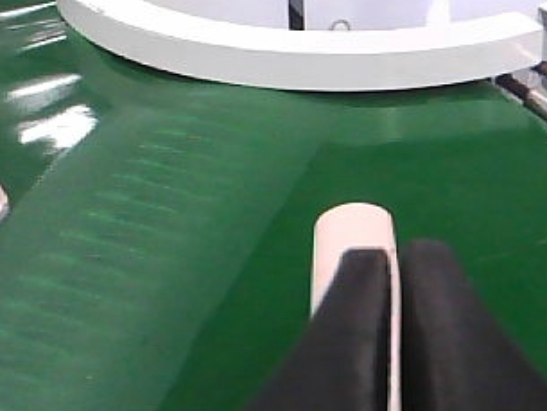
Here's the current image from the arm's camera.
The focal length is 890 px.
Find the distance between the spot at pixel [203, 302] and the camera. 0.476 m
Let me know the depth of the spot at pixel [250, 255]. 0.506 m
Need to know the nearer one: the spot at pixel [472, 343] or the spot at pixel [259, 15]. The spot at pixel [472, 343]
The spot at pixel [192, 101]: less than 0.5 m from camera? No
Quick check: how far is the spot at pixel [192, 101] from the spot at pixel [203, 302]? 0.224 m
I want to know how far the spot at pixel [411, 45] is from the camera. 0.641 m
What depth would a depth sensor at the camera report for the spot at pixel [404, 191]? 0.552 m
